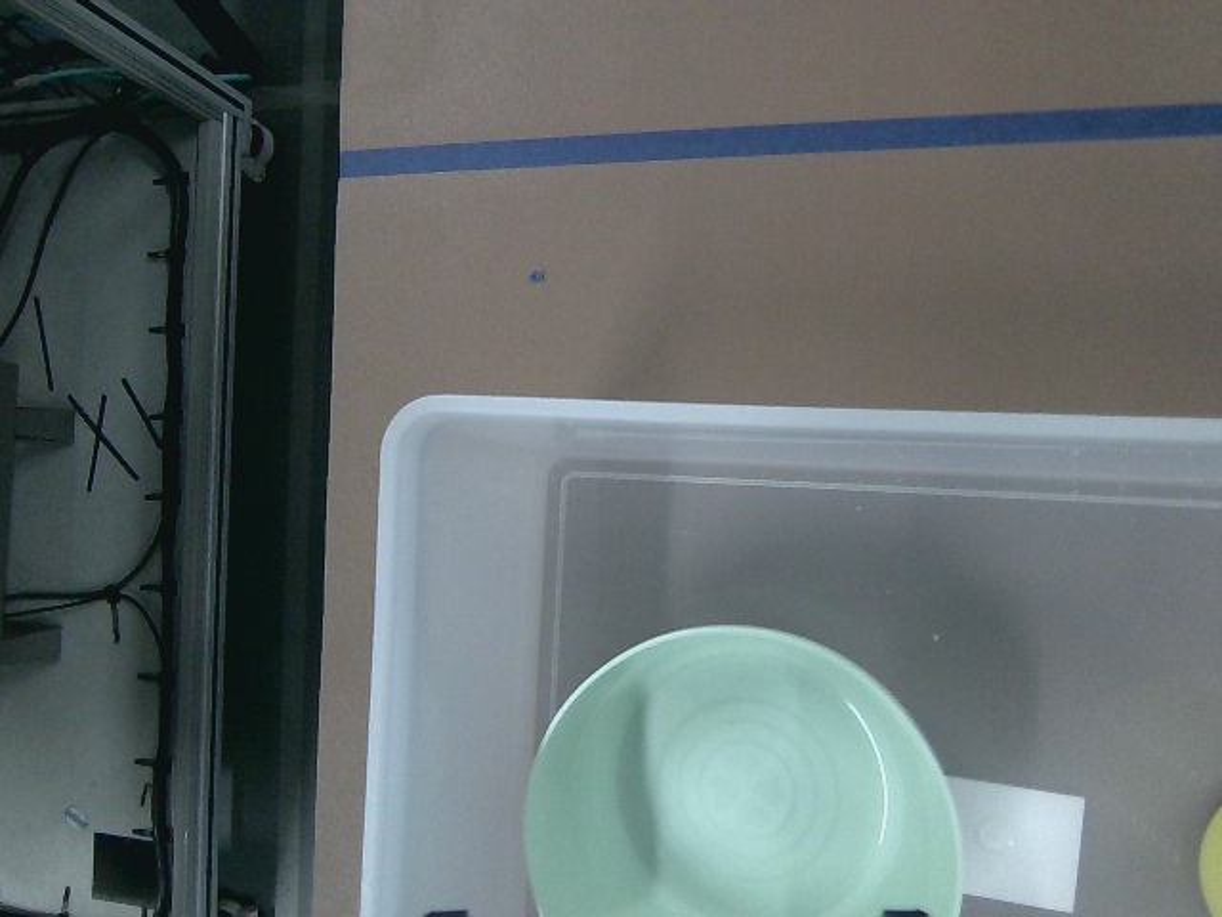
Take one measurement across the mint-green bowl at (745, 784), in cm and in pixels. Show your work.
Real span ≈ 12.4 cm
Edges: (529, 770), (942, 770)
Span in pixels = 942 - 529 = 413 px
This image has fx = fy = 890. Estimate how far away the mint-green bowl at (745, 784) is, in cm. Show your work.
Depth = focal length * real span / span in pixels = 890 * 12.4 / 413 = 26.7 cm
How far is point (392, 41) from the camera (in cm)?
32.6
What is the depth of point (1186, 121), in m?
0.27
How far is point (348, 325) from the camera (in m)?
0.33
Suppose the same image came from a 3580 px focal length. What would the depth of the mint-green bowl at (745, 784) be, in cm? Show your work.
Depth = focal length * real span / span in pixels = 3580 * 12.4 / 413 = 107.5 cm
